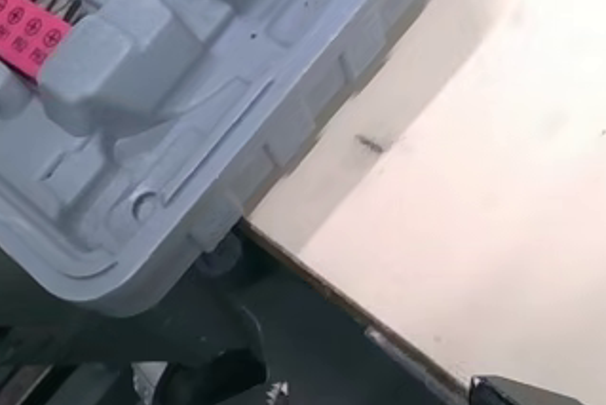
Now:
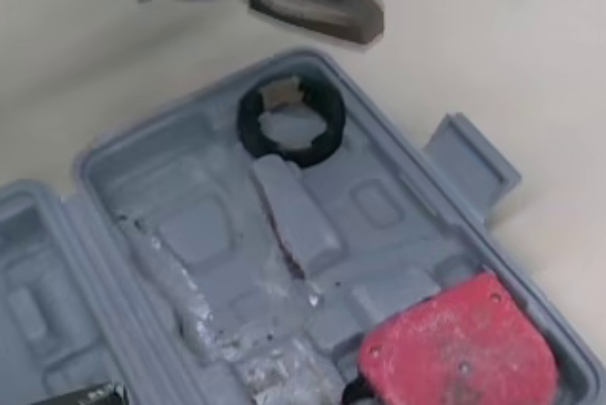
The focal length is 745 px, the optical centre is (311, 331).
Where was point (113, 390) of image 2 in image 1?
on the gripper
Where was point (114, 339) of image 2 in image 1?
out of view
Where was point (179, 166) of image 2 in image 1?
out of view
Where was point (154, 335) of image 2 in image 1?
out of view
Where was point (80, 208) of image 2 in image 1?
out of view
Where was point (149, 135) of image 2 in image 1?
out of view
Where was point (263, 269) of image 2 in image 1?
out of view
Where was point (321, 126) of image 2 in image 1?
out of view
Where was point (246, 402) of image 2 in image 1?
out of view
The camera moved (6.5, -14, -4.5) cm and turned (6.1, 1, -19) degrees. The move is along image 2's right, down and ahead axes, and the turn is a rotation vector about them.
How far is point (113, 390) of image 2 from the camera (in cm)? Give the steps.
Match in image 1: it moves with the camera, so can't triangulate
Depth ≈ 9.9 cm
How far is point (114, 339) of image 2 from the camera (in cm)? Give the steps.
Match in image 1: out of view, so can't triangulate
Depth ≈ 27.6 cm
